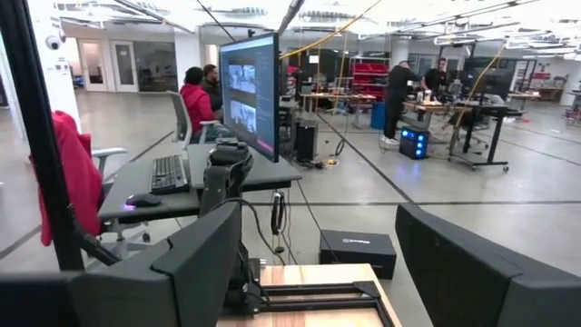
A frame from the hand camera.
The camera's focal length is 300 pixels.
depth reading for the spot at (364,78) ... 5.9 metres
the spot at (374,40) depth (from camera) ... 5.6 metres
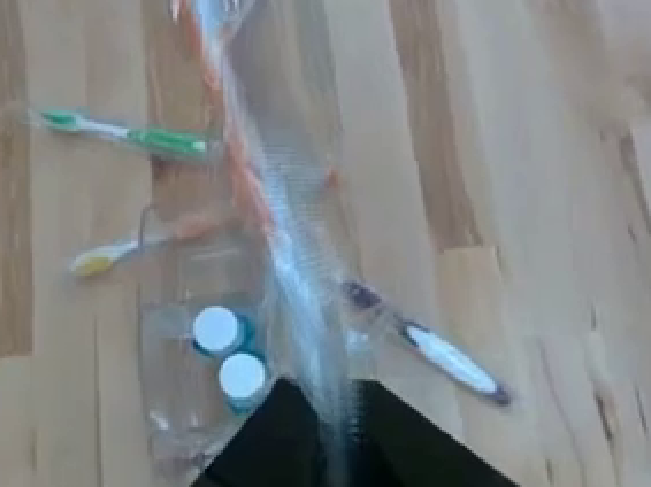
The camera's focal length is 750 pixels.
depth reading for the spot at (51,14) ... 0.6 metres
the spot at (592,258) depth (from camera) ... 0.5 metres
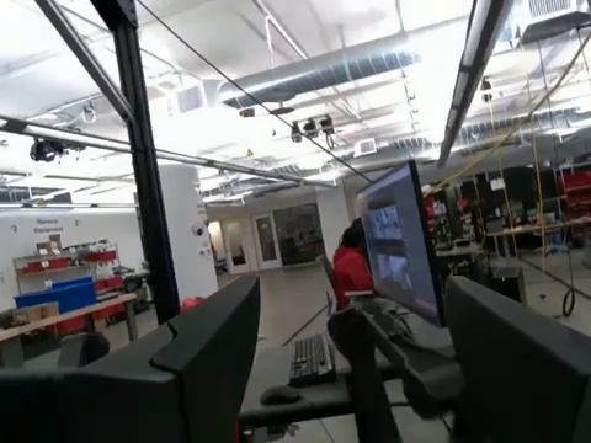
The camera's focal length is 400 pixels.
depth reading for the spot at (96,208) ... 5.4 metres
the spot at (352,150) depth (from camera) ... 5.6 metres
